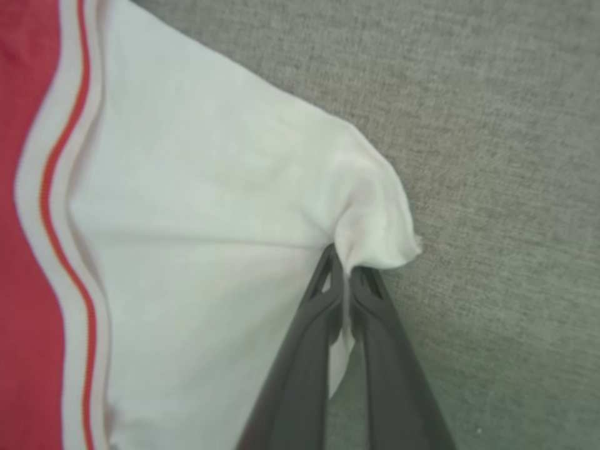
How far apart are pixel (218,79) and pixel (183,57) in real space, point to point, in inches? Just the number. 0.5
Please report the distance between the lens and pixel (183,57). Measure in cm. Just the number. 8.6
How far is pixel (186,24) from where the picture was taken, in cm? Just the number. 8.4
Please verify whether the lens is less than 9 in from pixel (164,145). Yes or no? Yes
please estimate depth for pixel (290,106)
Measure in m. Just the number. 0.082
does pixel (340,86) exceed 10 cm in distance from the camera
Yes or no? No
